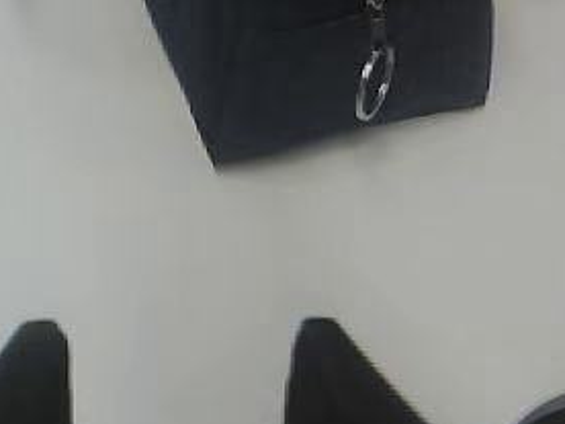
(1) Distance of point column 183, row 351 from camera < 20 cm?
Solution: Nope.
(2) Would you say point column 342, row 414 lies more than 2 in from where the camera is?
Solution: Yep.
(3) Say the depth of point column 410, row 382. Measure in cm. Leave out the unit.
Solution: 36.9
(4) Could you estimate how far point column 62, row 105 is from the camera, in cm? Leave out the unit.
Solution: 43.3
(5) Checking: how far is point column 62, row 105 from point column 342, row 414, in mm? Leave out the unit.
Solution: 357
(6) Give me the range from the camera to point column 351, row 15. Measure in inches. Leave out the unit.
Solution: 13.7
